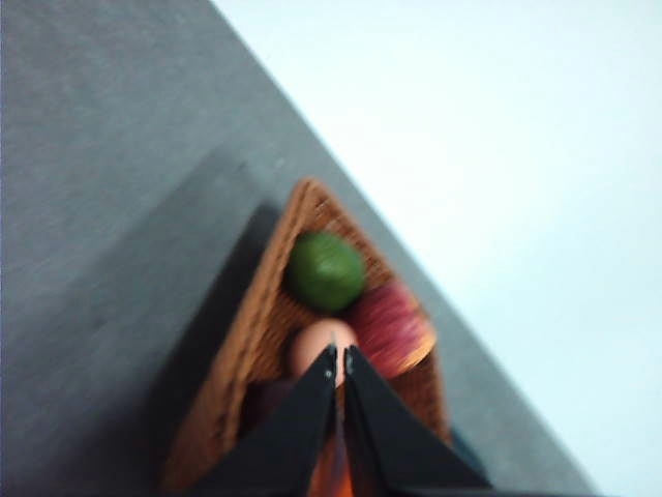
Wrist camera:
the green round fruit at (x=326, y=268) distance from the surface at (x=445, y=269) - 524 mm
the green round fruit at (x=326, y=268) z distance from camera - 348 mm
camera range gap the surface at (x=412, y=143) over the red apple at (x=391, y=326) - 364 mm
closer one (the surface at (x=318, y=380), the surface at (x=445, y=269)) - the surface at (x=318, y=380)
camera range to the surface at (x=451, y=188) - 757 mm
